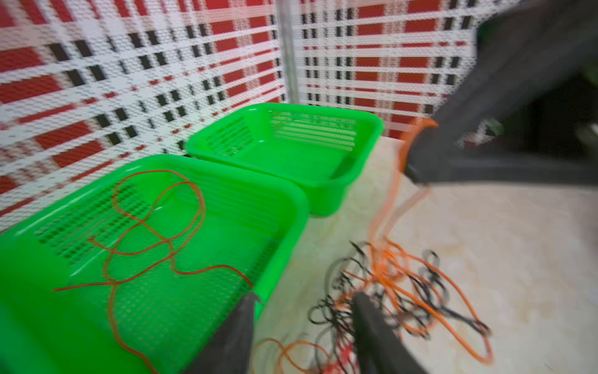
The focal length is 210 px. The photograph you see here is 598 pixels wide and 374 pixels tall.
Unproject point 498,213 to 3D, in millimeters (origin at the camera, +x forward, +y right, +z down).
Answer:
(348, 323, 44)

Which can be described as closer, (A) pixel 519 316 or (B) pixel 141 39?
(A) pixel 519 316

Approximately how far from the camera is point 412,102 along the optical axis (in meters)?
0.56

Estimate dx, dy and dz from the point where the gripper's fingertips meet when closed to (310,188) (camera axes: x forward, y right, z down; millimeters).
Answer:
(205, 11, -46)

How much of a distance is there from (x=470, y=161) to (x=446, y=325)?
236 mm

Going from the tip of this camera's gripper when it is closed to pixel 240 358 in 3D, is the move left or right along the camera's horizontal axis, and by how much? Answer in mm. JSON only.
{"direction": "left", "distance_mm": 22}

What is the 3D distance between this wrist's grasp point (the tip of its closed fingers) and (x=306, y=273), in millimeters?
216

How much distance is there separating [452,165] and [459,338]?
24.1 centimetres

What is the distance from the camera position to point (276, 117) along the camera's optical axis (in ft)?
1.87

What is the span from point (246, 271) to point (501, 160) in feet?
0.99

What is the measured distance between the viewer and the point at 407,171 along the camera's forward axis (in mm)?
91

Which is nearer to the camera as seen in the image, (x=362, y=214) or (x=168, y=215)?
(x=362, y=214)

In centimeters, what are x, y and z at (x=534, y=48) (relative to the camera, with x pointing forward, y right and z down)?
(7.3, 8.1, -4.5)

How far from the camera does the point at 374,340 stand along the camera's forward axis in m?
0.07

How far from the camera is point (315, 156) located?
518mm

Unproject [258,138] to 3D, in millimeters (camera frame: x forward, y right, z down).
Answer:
(599, -128, -124)

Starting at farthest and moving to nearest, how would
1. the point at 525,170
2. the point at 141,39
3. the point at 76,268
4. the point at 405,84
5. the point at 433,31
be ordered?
the point at 405,84 → the point at 433,31 → the point at 141,39 → the point at 76,268 → the point at 525,170

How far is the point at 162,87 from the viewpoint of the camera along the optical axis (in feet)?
1.44

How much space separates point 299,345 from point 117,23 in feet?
1.77

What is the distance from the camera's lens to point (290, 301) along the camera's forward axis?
27.3 cm

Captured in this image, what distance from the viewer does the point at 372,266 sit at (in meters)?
0.30

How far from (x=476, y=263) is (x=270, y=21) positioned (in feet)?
2.31

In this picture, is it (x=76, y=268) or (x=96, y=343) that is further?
(x=76, y=268)

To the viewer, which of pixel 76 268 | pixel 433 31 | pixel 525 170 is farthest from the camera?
pixel 433 31

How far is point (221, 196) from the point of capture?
0.37 m

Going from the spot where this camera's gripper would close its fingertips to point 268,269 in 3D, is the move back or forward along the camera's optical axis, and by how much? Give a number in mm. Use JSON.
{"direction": "forward", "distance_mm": 110}

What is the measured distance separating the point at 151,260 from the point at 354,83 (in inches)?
24.52
